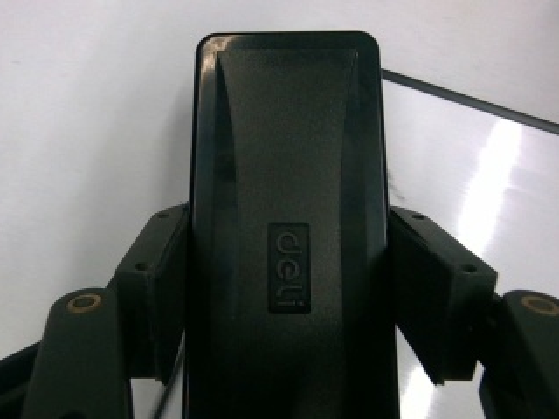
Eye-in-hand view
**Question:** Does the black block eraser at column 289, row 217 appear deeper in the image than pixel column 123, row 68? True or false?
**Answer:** false

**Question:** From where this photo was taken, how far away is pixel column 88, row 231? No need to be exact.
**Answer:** around 13 centimetres

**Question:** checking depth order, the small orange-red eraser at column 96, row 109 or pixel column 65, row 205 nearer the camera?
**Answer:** I don't see the small orange-red eraser anywhere in the frame.

